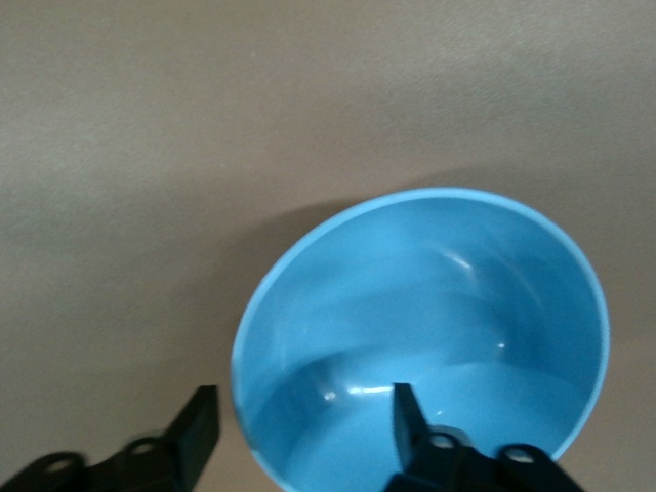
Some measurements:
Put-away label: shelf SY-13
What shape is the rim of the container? Round, like a circle
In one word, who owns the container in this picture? Unknown
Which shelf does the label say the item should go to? Shelf SY-13
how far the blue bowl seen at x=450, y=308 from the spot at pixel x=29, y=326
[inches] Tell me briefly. That's roughly 7.4 inches.
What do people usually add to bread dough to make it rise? Yeast
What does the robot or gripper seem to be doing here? It seems to be reaching for a bowl, perhaps to grasp it by the rim.
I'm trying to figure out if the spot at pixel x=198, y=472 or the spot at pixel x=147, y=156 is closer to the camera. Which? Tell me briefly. The spot at pixel x=198, y=472, I think.
